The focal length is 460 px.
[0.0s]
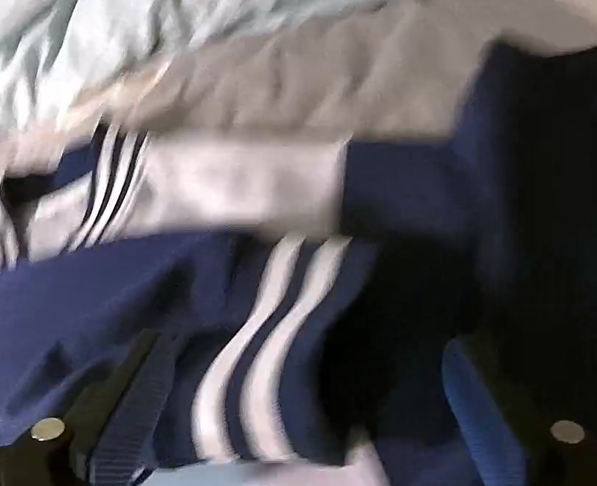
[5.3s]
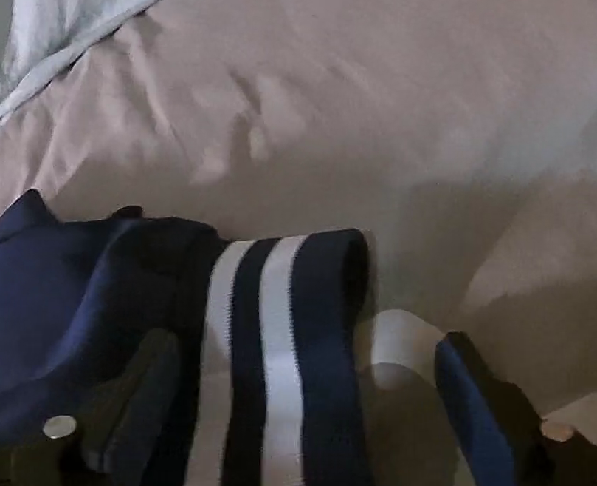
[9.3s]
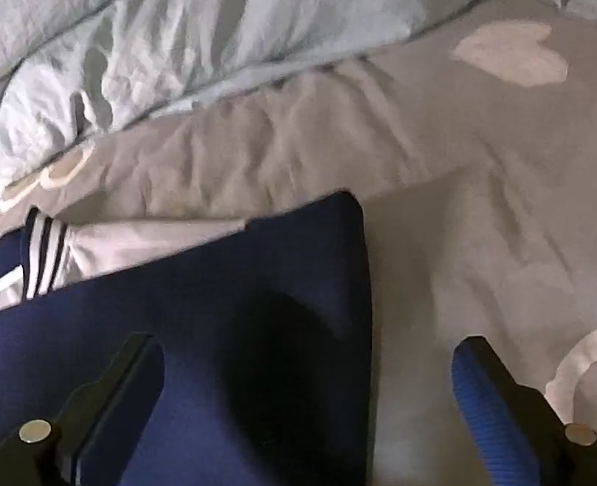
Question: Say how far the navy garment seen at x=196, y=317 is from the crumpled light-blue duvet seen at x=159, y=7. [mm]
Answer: 335 mm.

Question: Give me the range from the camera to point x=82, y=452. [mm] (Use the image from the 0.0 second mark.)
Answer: 67 mm.

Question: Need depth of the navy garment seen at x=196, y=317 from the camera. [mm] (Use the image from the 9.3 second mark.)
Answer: 209 mm.

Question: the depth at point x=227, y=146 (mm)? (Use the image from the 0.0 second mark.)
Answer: 287 mm.

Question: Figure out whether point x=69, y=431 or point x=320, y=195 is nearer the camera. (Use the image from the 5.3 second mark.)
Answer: Point x=69, y=431.

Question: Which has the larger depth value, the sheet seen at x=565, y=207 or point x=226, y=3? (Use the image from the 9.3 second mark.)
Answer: Point x=226, y=3.

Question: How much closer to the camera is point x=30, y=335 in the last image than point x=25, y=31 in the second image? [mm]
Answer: 77 mm.

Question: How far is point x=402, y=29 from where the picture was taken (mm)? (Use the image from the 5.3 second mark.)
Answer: 197 mm.

